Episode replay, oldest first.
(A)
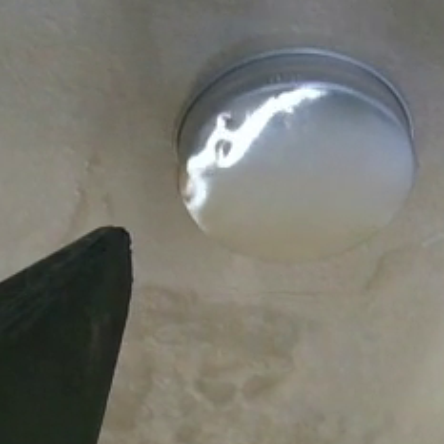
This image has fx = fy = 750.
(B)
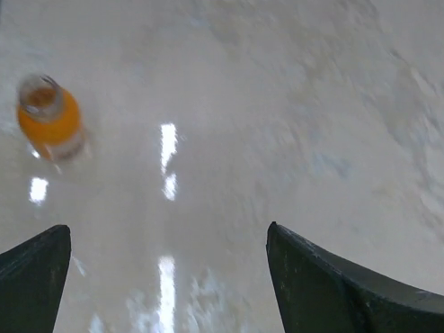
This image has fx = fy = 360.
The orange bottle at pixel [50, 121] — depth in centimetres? roughly 33.3 cm
